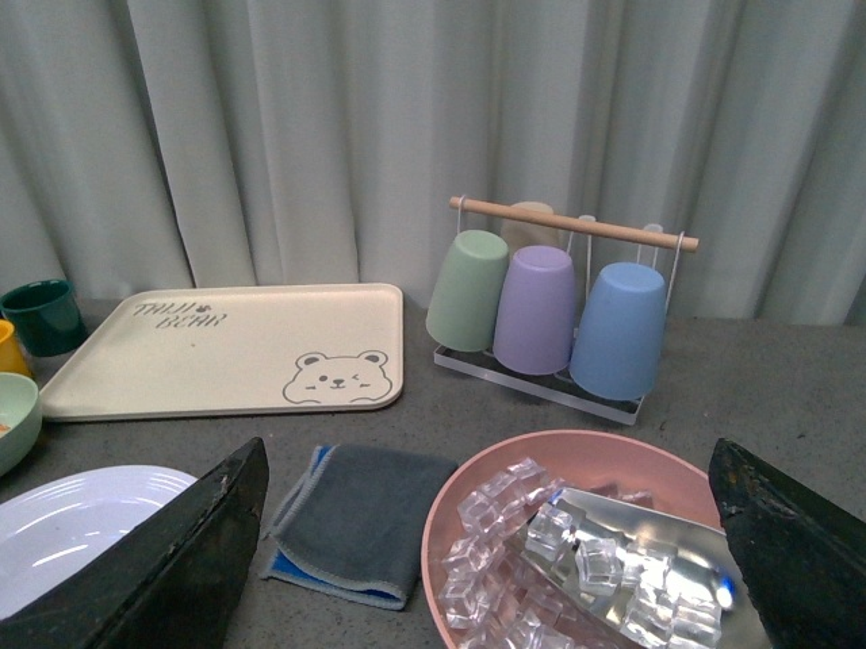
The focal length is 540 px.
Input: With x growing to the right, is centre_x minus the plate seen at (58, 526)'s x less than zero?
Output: no
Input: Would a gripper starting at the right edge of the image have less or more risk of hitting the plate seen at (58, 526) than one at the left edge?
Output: less
